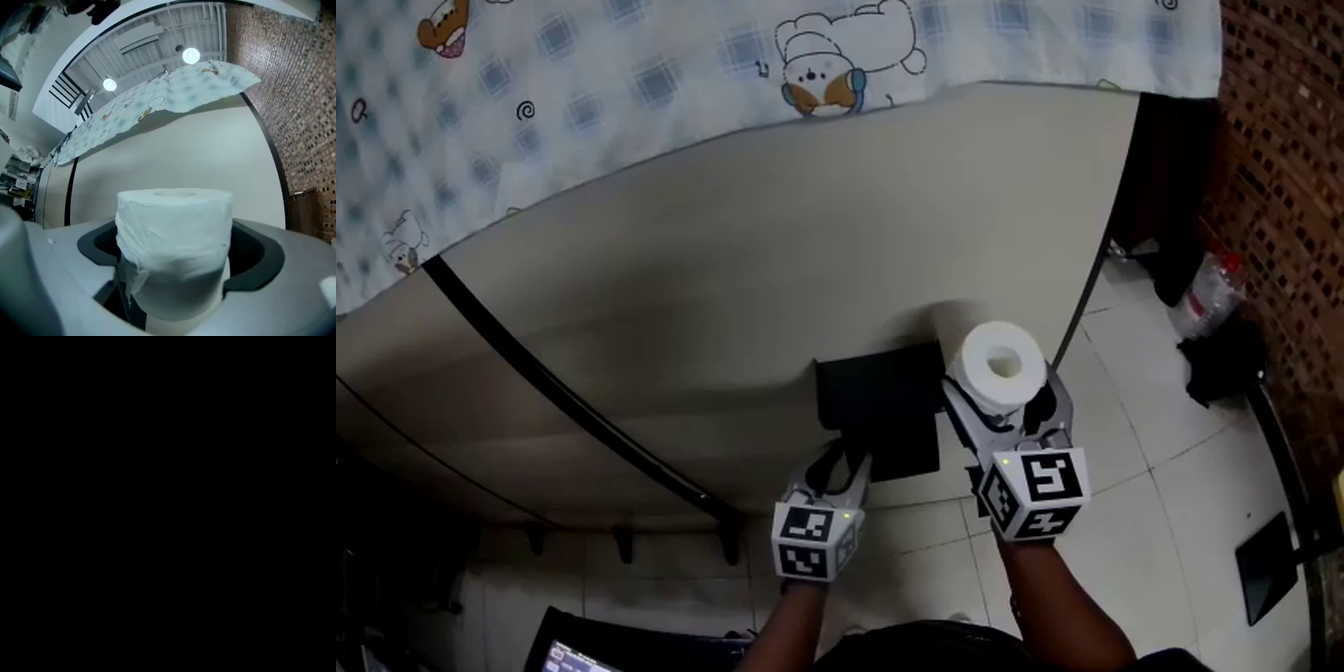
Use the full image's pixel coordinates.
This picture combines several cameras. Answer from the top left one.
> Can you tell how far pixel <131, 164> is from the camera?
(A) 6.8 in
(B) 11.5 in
B
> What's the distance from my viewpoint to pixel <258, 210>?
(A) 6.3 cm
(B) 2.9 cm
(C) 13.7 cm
C
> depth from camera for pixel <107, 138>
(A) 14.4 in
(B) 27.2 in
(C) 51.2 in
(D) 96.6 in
A
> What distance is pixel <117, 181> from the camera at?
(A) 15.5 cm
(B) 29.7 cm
B
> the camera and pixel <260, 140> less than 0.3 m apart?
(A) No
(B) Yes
B
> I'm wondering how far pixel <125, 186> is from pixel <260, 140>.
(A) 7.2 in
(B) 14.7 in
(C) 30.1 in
B
